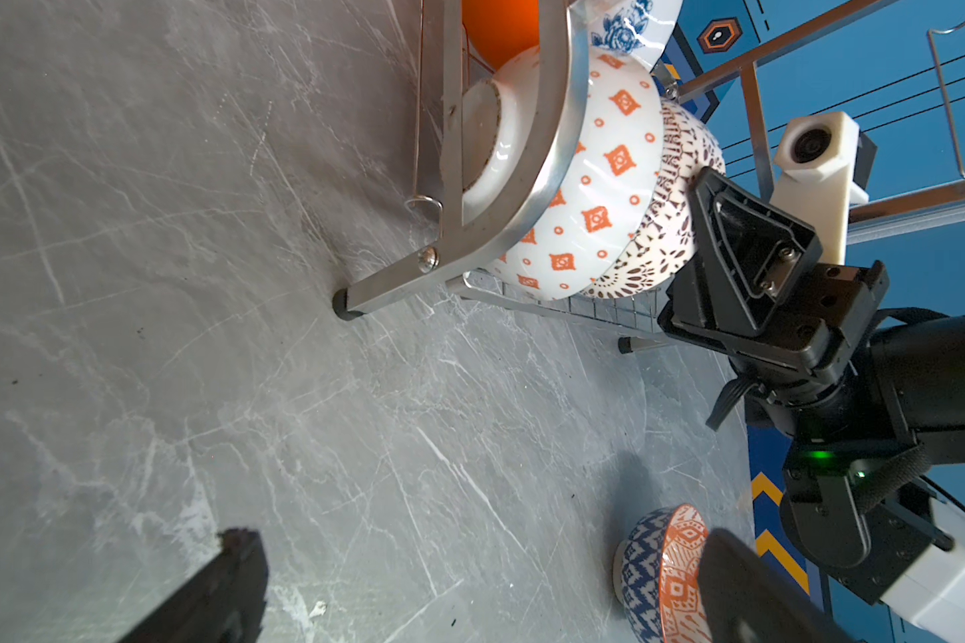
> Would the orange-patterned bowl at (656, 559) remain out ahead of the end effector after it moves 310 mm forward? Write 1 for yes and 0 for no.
0
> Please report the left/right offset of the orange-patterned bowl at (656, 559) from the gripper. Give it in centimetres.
12.9 cm right
